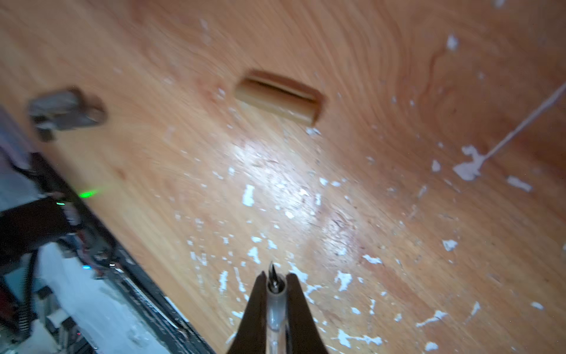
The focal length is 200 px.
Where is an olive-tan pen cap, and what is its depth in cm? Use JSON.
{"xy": [280, 98], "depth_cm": 12.4}
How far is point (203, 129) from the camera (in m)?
0.17
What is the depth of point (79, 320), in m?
0.54
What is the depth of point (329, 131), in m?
0.12
